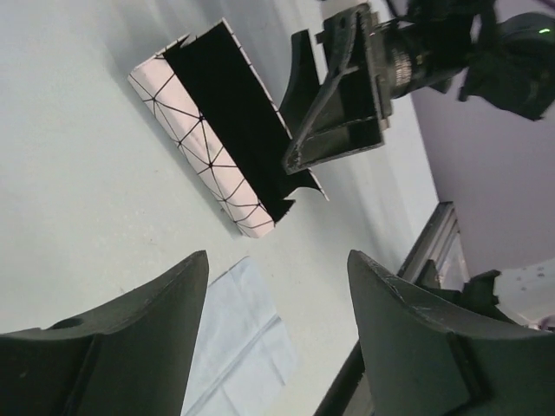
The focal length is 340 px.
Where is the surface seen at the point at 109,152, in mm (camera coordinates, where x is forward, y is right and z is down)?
(232, -118, -40)

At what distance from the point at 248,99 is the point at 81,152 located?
5.29 inches

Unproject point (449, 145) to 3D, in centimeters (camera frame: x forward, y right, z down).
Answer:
(72.9, 36.6, -14.2)

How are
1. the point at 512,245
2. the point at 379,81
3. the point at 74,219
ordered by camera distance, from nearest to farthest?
1. the point at 74,219
2. the point at 379,81
3. the point at 512,245

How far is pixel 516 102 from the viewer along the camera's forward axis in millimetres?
276

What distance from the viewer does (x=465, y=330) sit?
0.201ft

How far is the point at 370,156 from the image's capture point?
0.519 meters

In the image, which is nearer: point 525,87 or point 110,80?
point 110,80

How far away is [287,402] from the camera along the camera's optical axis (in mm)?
339

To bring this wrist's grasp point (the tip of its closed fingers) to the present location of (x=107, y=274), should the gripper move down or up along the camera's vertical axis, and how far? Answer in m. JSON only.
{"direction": "down", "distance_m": 0.025}

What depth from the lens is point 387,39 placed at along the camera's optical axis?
0.277m

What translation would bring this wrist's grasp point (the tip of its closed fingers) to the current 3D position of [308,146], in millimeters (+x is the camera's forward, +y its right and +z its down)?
(115, 24, -68)

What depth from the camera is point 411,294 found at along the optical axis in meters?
0.093

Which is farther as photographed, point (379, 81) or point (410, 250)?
point (410, 250)

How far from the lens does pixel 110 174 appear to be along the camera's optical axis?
0.231m

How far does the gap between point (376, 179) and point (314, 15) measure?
249 mm

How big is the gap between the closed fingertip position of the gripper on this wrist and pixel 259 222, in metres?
0.140

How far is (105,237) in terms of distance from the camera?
225mm

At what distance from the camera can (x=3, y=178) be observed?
188mm

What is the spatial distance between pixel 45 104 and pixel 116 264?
0.110m

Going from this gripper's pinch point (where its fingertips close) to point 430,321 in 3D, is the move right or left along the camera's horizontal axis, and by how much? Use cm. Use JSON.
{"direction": "right", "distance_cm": 3.4}

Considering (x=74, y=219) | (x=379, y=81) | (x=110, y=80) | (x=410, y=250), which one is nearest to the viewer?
(x=74, y=219)

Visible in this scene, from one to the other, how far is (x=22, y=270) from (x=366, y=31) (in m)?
0.267

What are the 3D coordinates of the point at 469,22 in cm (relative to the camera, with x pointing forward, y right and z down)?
(28.5, 16.1, -16.0)

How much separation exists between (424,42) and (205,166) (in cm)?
21.1

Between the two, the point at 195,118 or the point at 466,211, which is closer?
the point at 195,118

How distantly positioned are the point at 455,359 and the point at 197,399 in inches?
10.20
